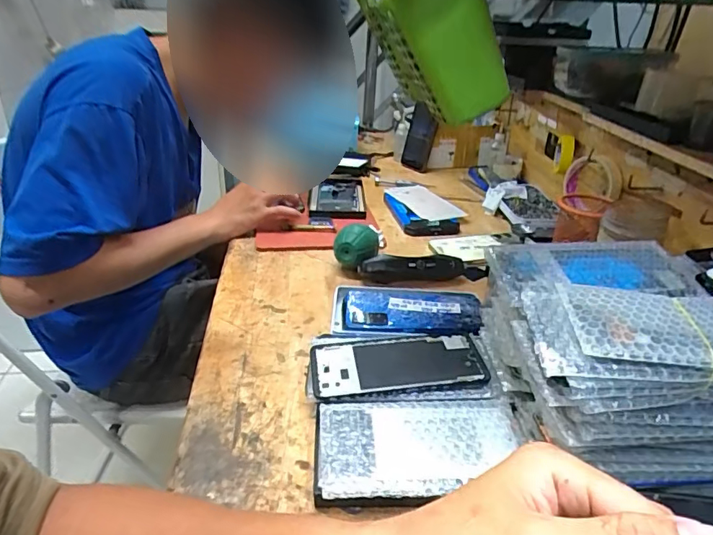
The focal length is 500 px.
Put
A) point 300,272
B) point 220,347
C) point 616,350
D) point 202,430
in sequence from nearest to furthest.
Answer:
point 616,350
point 202,430
point 220,347
point 300,272

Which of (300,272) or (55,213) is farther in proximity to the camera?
(300,272)

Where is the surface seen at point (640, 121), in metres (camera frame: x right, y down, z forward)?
(0.338, -0.173, 0.598)

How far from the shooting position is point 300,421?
446 mm

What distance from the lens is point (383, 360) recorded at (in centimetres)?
47.6

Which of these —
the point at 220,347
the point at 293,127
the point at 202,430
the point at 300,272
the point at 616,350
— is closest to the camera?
the point at 616,350

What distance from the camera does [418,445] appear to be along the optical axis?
1.310ft

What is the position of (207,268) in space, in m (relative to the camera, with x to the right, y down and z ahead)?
(-0.272, 0.002, 0.918)

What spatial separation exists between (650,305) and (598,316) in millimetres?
47

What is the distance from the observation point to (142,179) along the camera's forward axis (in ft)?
2.14

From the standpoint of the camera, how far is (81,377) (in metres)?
0.76

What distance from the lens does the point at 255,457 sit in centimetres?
40.8

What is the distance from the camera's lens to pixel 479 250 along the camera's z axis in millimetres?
736

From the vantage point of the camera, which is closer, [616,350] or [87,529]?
[87,529]

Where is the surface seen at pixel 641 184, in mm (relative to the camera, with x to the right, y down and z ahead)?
(359, -104, 633)

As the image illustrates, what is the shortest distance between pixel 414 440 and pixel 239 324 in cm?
25.0

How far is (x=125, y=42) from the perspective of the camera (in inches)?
24.54

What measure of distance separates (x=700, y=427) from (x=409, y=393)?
21.4 centimetres

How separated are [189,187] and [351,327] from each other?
0.43m

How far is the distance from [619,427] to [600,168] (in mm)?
494

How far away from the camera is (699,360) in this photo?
12.64 inches

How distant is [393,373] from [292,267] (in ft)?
0.88
